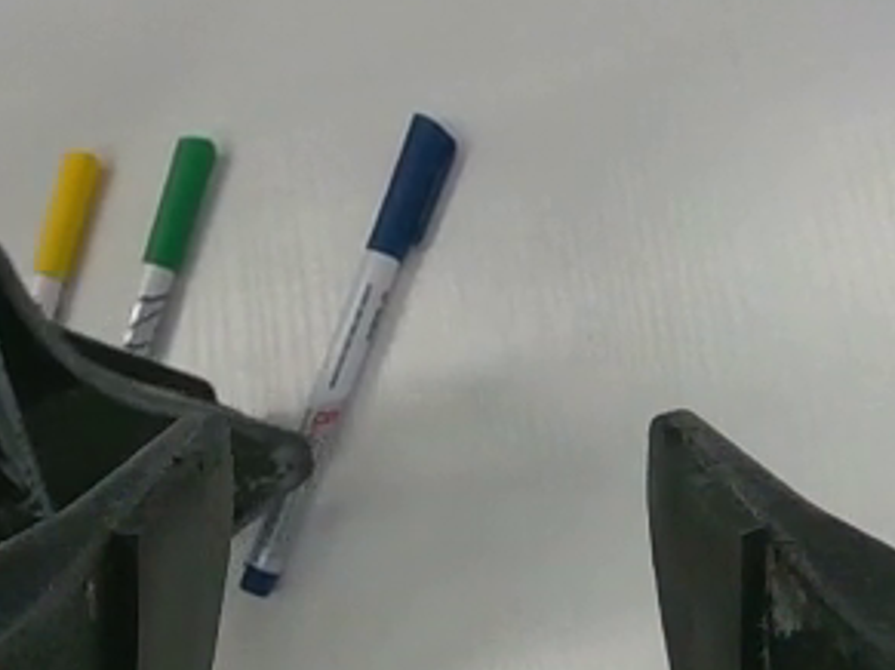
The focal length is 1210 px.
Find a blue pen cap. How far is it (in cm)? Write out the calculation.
Position in the image: (422, 164)
Endpoints: (391, 253), (439, 124)
Size in pixels = √((439 − 391)² + (253 − 124)²) = 138 px
Physical size ≈ 3.9 cm
Distance from the camera = focal length × physical size ÷ size in pixels = 1210 × 3.9 ÷ 138 = 34.2 cm
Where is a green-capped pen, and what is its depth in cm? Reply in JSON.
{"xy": [192, 170], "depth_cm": 36.9}
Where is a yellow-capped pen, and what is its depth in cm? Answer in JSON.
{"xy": [75, 189], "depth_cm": 38.5}
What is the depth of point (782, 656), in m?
0.090
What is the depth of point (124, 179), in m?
0.389
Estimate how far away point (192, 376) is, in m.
0.329
